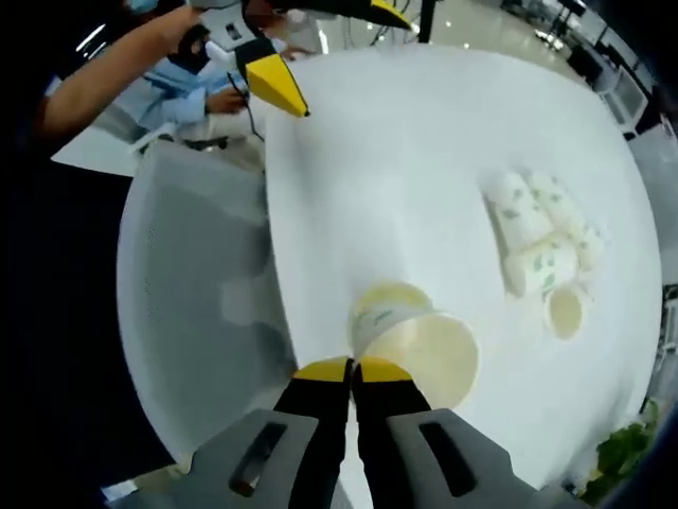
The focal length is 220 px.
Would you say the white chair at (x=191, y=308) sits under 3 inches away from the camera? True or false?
False

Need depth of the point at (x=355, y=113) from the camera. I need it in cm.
Around 28 centimeters.

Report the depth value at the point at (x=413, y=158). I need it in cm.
Maybe 27 centimeters.

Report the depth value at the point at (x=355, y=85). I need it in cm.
Close to 29 centimeters.

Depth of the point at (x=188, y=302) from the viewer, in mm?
Estimated at 197 millimeters.

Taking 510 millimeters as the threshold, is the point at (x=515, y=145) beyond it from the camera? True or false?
False

